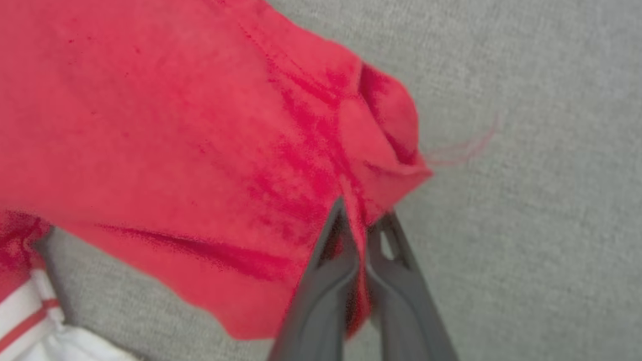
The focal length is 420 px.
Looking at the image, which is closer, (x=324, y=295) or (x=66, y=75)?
(x=324, y=295)

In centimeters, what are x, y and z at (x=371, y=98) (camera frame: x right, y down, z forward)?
(1.9, -3.2, 15.5)

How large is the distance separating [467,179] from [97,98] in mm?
148

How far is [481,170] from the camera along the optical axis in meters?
0.161

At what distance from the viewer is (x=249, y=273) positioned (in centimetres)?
15.3

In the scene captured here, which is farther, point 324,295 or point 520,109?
point 520,109

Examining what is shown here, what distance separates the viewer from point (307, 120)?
0.155 metres

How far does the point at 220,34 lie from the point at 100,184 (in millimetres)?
73

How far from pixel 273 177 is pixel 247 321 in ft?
0.175

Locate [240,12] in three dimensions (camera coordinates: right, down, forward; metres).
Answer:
(-0.032, -0.068, 0.167)

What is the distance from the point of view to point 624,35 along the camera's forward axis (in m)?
0.172

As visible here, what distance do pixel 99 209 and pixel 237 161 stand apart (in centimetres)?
5.3

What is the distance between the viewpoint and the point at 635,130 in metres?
0.165

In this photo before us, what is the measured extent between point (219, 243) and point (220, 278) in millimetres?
13

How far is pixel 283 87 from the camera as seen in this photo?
160 mm

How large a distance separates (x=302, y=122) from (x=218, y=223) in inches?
1.91

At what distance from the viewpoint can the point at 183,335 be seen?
15.5 cm

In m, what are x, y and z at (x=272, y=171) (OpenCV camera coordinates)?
(-0.018, -0.004, 0.155)

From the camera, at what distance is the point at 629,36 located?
0.565 ft

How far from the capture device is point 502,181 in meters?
0.160

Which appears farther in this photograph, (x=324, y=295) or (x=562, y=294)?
(x=562, y=294)
